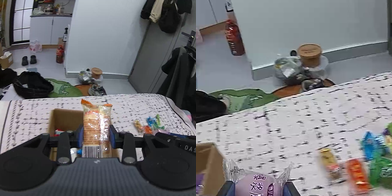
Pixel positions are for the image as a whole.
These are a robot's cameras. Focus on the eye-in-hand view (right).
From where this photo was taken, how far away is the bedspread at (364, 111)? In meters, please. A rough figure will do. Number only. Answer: 0.41
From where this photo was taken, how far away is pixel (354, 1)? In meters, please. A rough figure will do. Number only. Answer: 1.32
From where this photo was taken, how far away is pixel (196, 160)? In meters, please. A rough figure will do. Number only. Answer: 0.31
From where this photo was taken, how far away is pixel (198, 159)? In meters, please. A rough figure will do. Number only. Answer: 0.31
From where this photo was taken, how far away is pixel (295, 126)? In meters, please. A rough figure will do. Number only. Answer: 0.41
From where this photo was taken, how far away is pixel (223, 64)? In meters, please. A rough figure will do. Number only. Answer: 1.73
